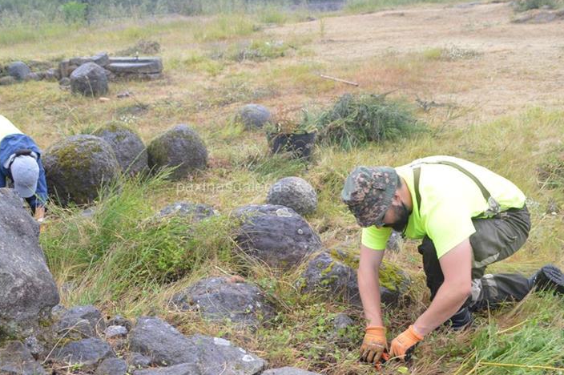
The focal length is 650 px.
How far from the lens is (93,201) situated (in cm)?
550

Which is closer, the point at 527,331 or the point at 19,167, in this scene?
the point at 527,331

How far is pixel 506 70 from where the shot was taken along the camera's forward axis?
11.4 m

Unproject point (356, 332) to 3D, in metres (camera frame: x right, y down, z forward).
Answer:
(0.39, 0.77, 3.46)

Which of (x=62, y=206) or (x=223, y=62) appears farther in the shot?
(x=223, y=62)

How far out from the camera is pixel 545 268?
12.7ft

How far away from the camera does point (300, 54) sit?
49.7 feet

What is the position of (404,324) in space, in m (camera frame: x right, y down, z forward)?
(0.68, 0.75, 3.63)

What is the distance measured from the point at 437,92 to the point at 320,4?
87.0 feet

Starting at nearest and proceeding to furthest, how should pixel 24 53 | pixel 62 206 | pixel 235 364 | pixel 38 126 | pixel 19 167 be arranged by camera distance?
pixel 235 364 < pixel 19 167 < pixel 62 206 < pixel 38 126 < pixel 24 53

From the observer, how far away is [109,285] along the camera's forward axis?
3872mm

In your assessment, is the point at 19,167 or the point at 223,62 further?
the point at 223,62

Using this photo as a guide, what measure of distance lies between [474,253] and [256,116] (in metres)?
5.37

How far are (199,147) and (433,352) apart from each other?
13.0 ft

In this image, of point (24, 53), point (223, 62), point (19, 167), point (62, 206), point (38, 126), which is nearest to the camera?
point (19, 167)

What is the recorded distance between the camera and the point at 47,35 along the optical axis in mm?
20415

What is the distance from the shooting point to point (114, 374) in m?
2.54

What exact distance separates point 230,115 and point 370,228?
597 centimetres

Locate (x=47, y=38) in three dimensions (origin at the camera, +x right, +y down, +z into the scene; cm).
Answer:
(-742, -474, 2025)

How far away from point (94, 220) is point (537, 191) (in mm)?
3663

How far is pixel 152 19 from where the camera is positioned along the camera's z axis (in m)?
23.6

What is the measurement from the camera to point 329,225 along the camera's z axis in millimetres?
5128

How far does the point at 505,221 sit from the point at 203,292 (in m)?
1.69
